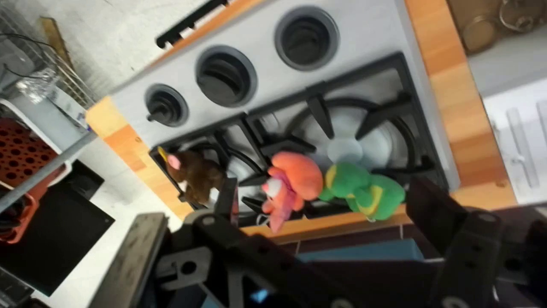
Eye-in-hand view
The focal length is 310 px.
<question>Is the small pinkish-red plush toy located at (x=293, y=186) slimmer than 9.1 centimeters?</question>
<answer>Yes</answer>
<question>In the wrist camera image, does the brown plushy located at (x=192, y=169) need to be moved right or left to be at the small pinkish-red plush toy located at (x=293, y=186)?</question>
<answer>Right</answer>
